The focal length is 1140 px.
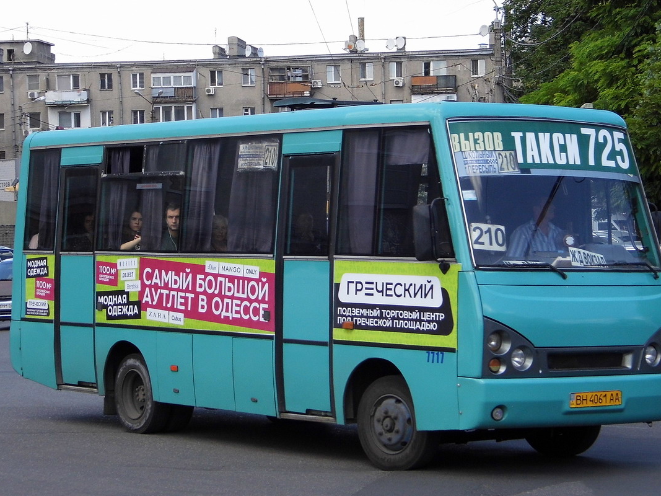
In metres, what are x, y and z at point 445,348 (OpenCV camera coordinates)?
(0.81, 0.71, 8.03)

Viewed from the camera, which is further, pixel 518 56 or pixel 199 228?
pixel 518 56

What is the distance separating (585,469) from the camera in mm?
8757

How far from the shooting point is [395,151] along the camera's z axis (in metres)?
8.70

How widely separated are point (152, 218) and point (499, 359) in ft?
15.1

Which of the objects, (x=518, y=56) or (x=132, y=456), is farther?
(x=518, y=56)

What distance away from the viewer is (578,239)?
8469 mm

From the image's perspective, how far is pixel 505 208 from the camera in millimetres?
8240

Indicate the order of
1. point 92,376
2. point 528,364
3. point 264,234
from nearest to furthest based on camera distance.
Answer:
point 528,364, point 264,234, point 92,376

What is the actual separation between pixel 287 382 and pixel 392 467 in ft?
4.46

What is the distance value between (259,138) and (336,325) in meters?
1.98

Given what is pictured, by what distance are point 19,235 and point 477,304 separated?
6.79 metres

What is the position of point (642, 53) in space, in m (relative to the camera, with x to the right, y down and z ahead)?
(7.93, -4.93, 28.76)

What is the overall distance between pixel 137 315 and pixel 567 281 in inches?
187

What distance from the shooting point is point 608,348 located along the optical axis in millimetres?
8163

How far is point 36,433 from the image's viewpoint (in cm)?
1134

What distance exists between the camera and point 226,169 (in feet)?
33.9

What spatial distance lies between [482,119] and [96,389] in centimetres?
547

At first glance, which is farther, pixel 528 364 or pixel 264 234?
pixel 264 234

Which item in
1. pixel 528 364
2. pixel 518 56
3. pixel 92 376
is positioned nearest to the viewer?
pixel 528 364

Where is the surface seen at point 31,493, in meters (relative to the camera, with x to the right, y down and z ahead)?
(-2.13, 1.76, 8.14)

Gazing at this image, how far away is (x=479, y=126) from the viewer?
27.6 ft

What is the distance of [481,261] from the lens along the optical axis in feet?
26.2
